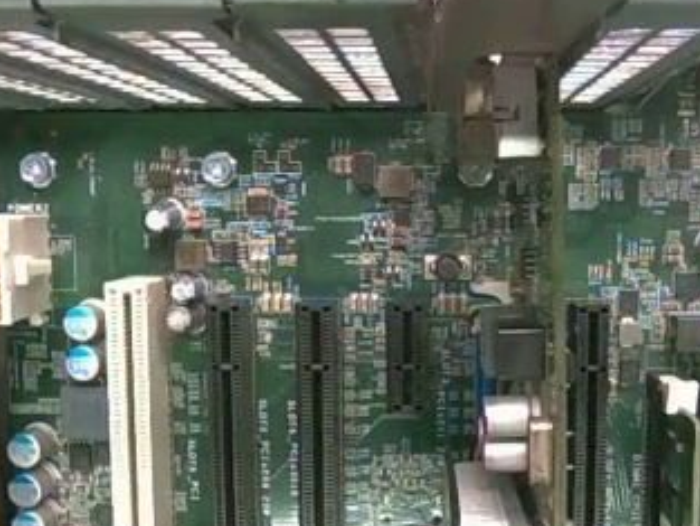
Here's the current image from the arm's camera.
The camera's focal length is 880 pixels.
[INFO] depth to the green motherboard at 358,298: 20 cm
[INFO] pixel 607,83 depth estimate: 15 cm
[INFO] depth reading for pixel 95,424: 21 cm
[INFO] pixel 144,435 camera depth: 20 cm
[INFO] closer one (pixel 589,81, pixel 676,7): Pixel 676,7
